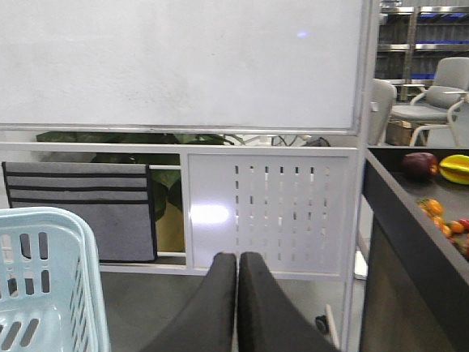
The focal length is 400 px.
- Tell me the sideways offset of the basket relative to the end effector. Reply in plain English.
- It comes to 7.5 in left.
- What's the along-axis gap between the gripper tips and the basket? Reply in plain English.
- Approx. 8.9 in.
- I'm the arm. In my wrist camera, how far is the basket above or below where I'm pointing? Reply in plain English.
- Roughly 8.9 in down.
